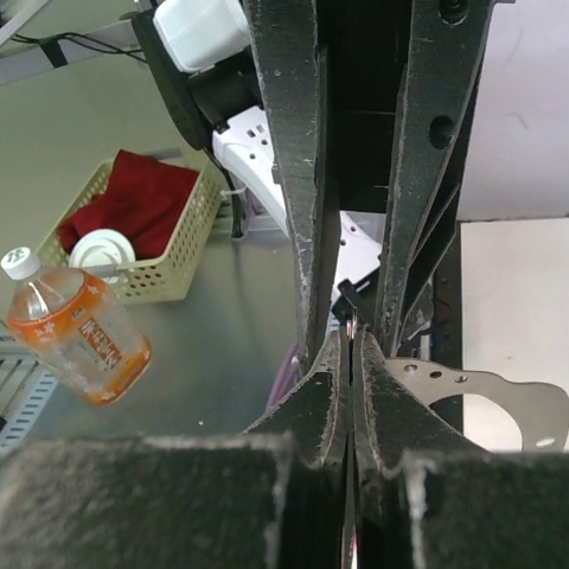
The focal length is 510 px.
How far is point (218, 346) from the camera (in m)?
0.64
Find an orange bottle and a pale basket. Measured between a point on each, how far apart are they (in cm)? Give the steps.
Orange bottle: at (68, 320), depth ~ 51.4 cm
Pale basket: at (154, 279), depth ~ 67.0 cm
Difference across the image ~ 5.1 cm
Depth difference = 67.0 - 51.4 = 15.6 cm
Straight-line distance = sqrt(difference across the image**2 + depth difference**2) = sqrt(5.1**2 + 15.6**2) = 16.4 cm
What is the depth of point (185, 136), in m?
0.47
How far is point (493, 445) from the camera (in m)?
0.49
